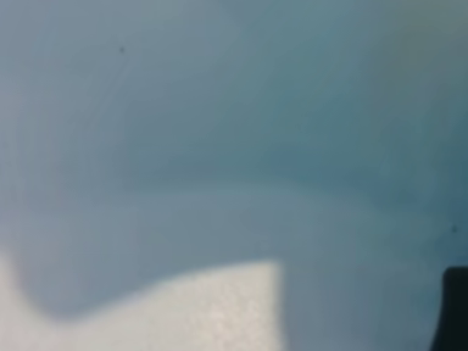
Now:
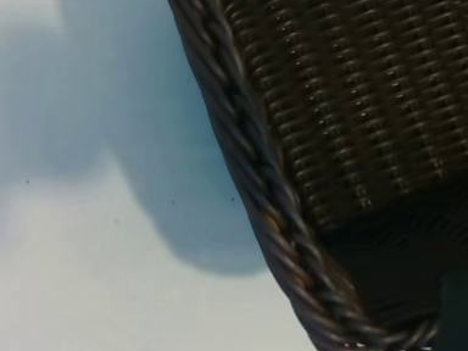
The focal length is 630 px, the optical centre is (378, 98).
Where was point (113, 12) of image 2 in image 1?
[308, 80]
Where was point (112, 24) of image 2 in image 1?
[297, 111]
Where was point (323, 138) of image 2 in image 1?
out of view
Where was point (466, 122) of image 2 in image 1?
out of view
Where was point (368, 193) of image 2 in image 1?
out of view
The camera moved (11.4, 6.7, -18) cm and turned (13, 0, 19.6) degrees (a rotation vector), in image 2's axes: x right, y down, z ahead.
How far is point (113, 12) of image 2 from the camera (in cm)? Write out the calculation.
Same point in image 1: (308, 80)
Lens distortion: small
Without the rotation = (308, 80) rotated by (-13, 0, -19.6) degrees = (329, 247)
Disparity in y = 247 - 12 = 235 px
Pixels from centre = 247 - 98 = 149 px
Depth = (focal length × move down - pixels from centre × move ahead) / disparity = (630 × 6.7 - 149 × (-18)) / 235 = (4221 - (-2682)) / 235 = 6903 / 235 = 29.4 cm
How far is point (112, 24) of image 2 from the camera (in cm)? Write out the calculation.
Same point in image 1: (297, 111)
Lens distortion: small
Without the rotation = (297, 111) rotated by (-13, 0, -19.6) degrees = (328, 282)
Disparity in y = 282 - 24 = 258 px
Pixels from centre = 282 - 98 = 184 px
Depth = (focal length × move down - pixels from centre × move ahead) / disparity = (630 × 6.7 - 184 × (-18)) / 258 = (4221 - (-3312)) / 258 = 7533 / 258 = 29.2 cm
